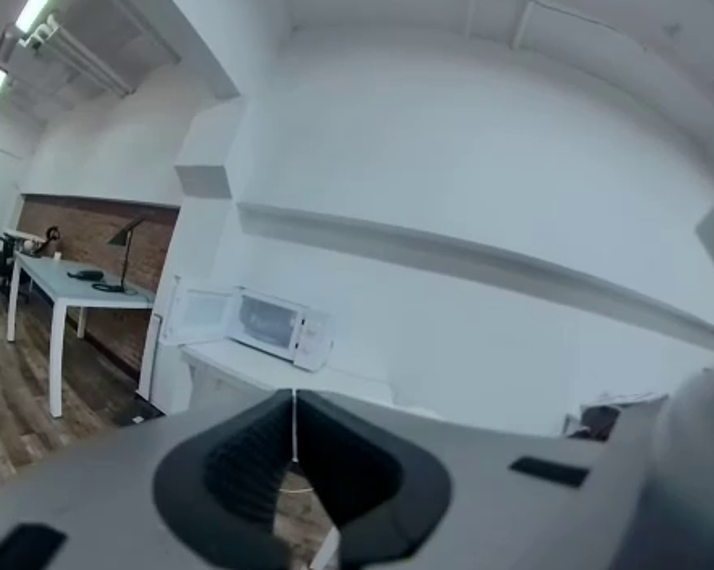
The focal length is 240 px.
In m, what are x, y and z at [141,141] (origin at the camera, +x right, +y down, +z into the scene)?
(-1.802, -1.269, 1.372)

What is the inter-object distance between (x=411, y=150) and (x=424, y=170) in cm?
12.8

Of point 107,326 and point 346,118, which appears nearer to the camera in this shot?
point 346,118

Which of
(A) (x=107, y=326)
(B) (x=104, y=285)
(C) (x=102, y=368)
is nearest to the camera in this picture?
(B) (x=104, y=285)

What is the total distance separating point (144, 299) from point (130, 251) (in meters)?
0.705

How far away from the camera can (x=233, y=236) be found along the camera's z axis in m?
1.260

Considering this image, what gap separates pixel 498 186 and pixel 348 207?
760mm

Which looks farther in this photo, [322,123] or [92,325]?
[92,325]

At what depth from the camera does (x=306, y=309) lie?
951 mm

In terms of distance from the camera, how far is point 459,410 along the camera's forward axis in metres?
1.194

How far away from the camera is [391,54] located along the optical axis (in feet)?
4.070

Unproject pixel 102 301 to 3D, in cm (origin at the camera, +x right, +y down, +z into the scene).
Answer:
(-131.2, 10.8, 84.6)

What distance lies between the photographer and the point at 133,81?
1431 millimetres

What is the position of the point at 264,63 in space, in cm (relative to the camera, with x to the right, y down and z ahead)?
(-53.1, -147.0, 116.8)

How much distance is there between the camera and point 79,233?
148.4 centimetres

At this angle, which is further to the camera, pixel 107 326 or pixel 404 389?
pixel 107 326

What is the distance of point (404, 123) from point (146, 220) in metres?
1.988

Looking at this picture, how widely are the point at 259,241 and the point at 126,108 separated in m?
2.374

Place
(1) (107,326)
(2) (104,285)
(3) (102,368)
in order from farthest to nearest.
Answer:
(1) (107,326) > (3) (102,368) > (2) (104,285)

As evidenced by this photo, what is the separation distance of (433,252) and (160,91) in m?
2.768

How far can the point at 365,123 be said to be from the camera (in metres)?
1.202

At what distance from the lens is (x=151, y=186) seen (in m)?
1.316

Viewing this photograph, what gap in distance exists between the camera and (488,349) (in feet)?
3.982
